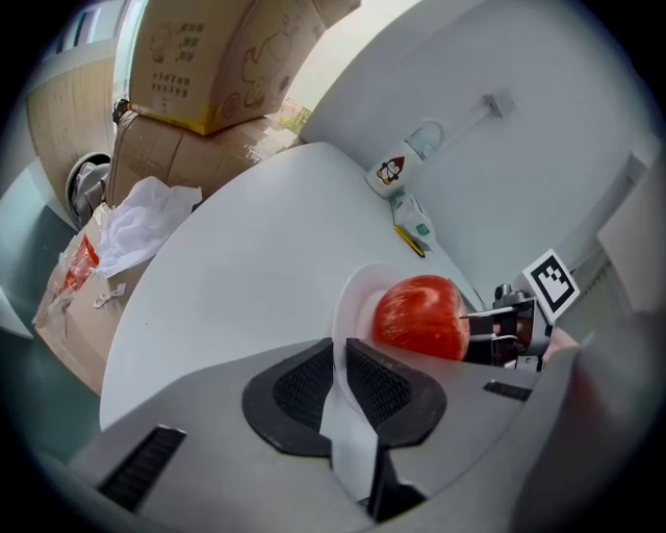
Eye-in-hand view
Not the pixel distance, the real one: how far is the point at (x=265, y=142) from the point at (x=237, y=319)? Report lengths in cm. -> approximately 36.8 cm
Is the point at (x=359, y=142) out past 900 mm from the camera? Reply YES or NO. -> NO
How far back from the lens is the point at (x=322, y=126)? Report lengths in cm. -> approximately 36.0 cm
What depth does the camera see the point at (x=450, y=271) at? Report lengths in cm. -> approximately 46.8 cm
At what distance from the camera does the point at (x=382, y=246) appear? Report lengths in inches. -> approximately 9.5 in
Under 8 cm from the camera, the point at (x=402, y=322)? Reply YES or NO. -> NO
